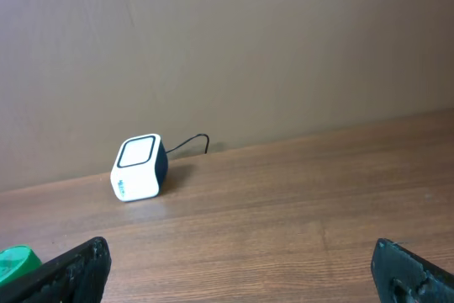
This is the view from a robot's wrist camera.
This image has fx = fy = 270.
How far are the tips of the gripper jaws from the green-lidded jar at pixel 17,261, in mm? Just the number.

325

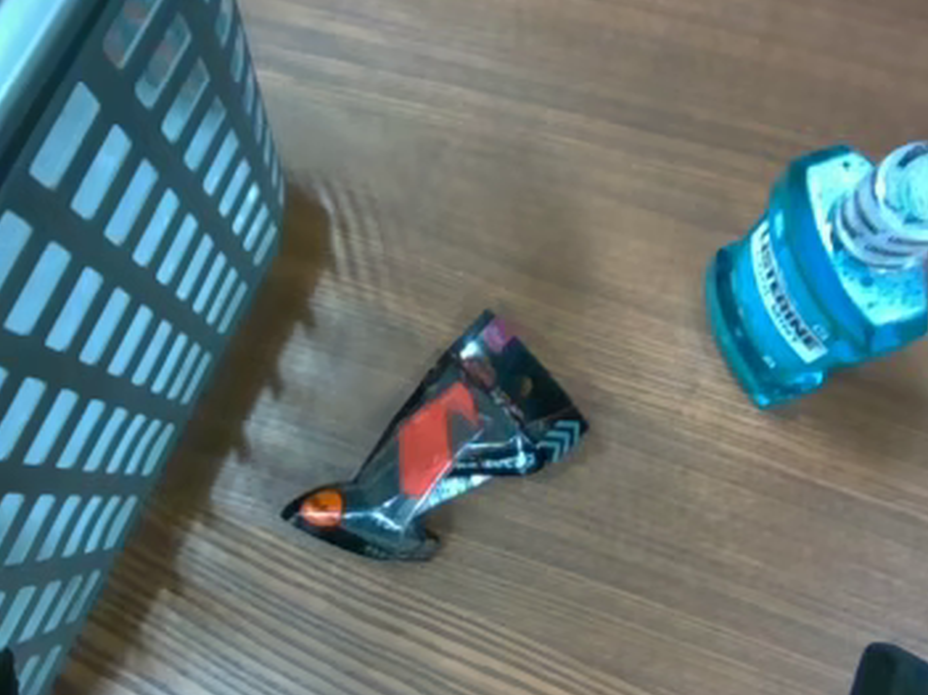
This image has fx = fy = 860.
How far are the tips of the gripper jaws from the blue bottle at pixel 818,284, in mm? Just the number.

260

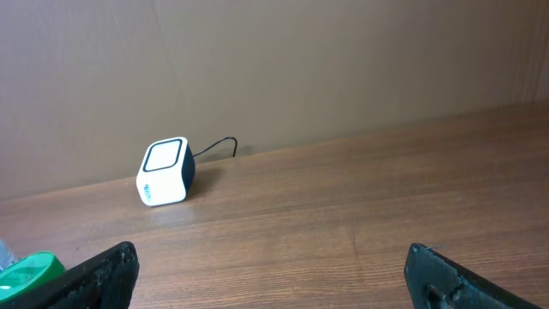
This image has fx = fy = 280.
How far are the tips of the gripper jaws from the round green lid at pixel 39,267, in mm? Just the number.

329

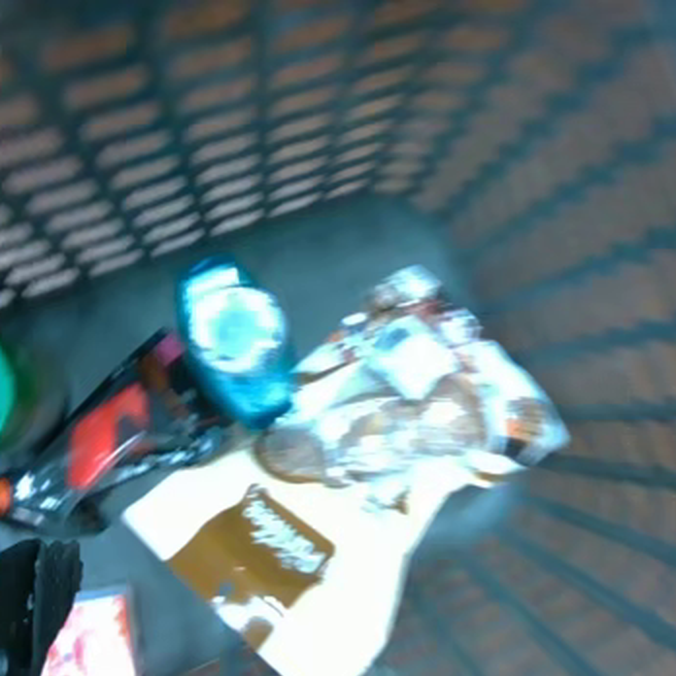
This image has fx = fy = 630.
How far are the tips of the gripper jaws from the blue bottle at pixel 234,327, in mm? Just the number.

191

